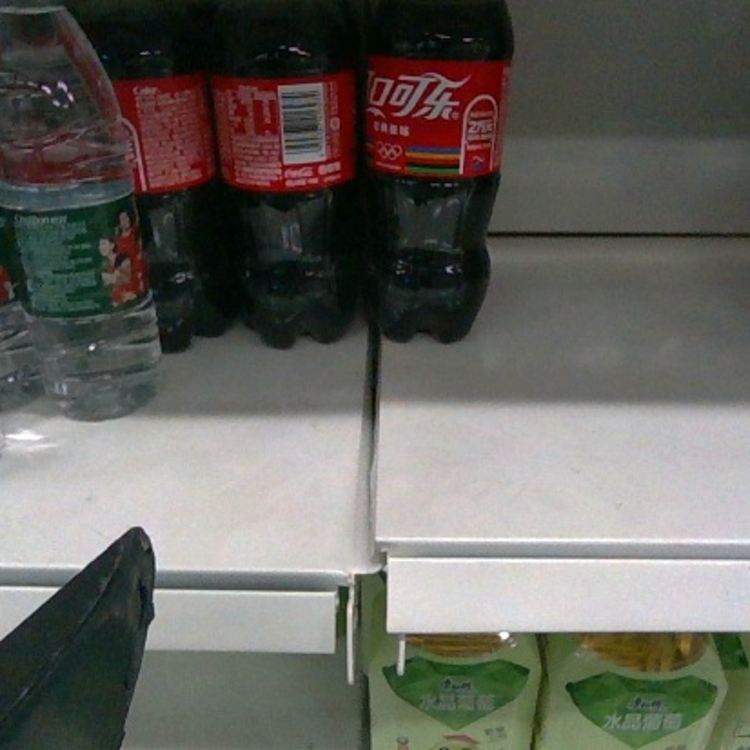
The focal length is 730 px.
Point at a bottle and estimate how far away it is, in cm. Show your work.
Pixel: (438, 29)
Endpoints: (367, 132), (501, 137)
Apparent span = √((501 - 367)² + (137 - 132)²) = 134 px
Physical span ≈ 7.1 cm
Depth = focal length × physical span / apparent span = 730 × 7.1 / 134 = 38.7 cm
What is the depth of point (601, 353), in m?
0.431
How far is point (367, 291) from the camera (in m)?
0.447
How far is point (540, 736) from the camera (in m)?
0.428
